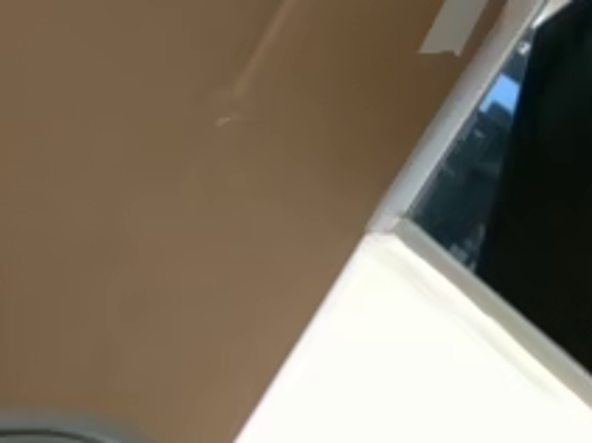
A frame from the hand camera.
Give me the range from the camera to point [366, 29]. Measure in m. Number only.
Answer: 0.690
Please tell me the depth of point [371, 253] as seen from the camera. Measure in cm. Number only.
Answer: 83.2
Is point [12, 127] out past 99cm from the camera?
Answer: no
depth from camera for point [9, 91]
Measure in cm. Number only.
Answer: 56.1
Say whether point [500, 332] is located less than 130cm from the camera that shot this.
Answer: yes
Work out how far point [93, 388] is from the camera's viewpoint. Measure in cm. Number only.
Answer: 73.8
